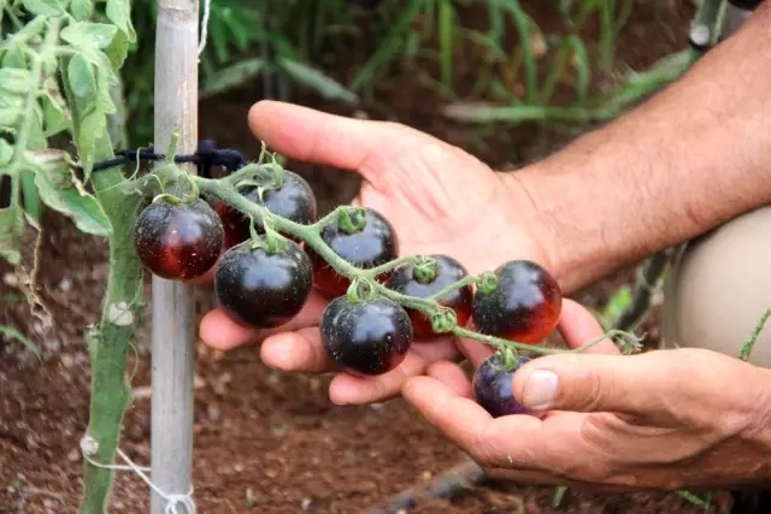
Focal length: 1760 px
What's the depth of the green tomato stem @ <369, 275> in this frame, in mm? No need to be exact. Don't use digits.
eight hundred millimetres
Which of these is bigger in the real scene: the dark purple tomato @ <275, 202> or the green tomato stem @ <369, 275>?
the green tomato stem
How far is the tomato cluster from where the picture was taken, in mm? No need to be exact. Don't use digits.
eight hundred ten millimetres
